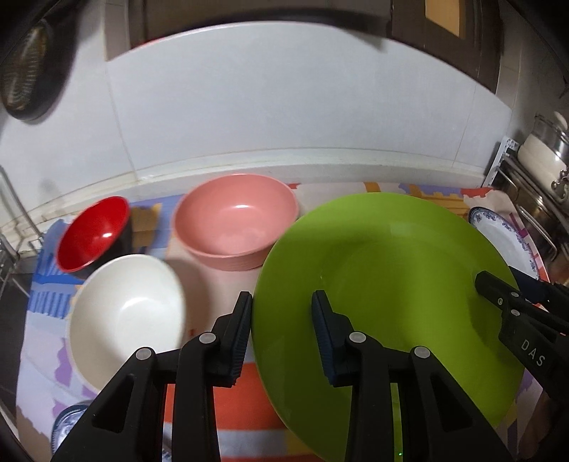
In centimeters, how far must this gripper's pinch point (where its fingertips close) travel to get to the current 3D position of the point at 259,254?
5.5

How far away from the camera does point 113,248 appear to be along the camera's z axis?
0.17 m

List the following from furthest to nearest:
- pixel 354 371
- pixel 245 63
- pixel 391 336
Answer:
pixel 245 63, pixel 391 336, pixel 354 371

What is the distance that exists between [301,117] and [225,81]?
4.19 inches

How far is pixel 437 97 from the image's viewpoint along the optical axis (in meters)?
0.22

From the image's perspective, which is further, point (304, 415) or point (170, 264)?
point (170, 264)

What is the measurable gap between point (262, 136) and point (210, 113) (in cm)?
7.6

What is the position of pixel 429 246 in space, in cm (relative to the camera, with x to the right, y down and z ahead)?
(12.4, 0.4, 15.4)

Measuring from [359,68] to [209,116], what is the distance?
0.20m

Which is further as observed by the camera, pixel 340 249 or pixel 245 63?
pixel 245 63

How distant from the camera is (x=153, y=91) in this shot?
18.7 cm

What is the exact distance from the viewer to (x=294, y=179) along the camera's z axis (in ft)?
0.98

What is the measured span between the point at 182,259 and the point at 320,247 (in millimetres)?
158

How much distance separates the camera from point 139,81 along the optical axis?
0.17 metres

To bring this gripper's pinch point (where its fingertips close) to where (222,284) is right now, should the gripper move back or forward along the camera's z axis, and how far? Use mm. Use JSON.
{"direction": "forward", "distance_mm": 75}

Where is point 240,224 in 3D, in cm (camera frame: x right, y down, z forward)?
(-4.7, -1.9, 24.5)

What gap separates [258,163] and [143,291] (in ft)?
0.70

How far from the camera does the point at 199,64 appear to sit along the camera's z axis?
177 millimetres

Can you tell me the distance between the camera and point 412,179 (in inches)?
12.37

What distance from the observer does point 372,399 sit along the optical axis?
0.05 m

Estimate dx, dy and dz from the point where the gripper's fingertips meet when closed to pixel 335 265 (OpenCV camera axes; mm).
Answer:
(37, -18, 17)

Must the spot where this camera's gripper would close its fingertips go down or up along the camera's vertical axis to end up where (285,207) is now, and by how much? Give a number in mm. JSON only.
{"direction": "up", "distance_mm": 69}

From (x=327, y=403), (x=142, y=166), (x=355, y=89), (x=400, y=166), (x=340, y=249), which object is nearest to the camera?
(x=327, y=403)

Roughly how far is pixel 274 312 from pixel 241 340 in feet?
0.10

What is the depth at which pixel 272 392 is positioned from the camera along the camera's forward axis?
86mm

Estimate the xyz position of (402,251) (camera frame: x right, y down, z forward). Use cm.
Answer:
(9.6, 0.8, 15.6)

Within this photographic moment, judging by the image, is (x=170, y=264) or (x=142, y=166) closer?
(x=170, y=264)
